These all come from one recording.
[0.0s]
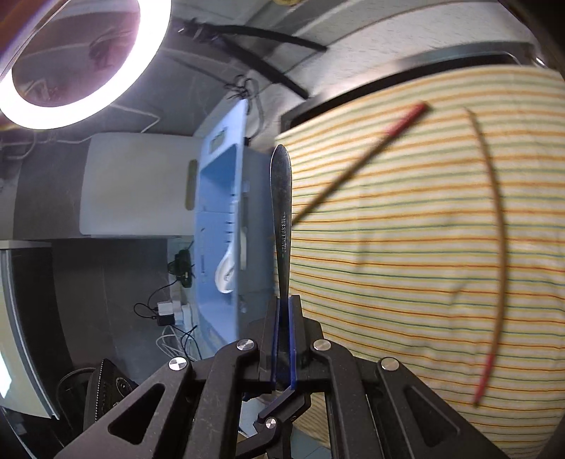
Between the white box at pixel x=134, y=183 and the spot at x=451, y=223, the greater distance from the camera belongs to the white box at pixel x=134, y=183.
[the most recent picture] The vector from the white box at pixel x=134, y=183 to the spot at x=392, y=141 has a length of 21.9 inches.
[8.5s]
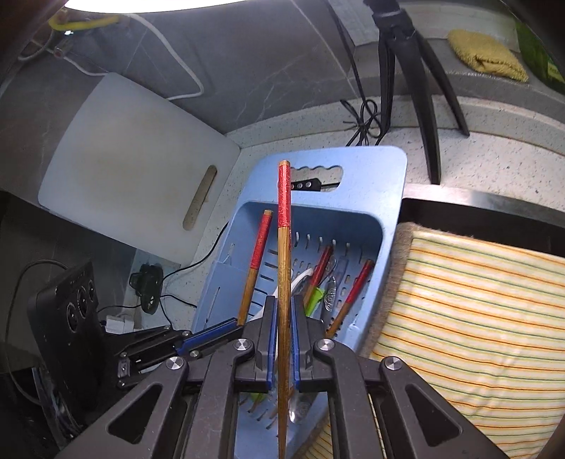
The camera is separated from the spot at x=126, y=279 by 21.2 inches.
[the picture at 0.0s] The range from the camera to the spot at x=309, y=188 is 8.5 inches.
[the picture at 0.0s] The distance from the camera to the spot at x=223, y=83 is 12.9 inches.
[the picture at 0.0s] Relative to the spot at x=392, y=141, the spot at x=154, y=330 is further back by 22.0 inches.
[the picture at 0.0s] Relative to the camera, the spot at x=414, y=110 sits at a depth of 4.8 inches.
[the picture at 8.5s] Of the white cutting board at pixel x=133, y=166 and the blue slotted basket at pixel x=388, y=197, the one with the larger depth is the white cutting board.
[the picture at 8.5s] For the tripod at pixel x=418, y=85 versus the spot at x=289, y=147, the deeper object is the spot at x=289, y=147.
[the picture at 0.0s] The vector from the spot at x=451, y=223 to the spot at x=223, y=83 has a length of 17.1 inches.
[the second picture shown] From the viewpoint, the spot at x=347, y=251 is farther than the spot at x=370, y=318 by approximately 3.2 inches.
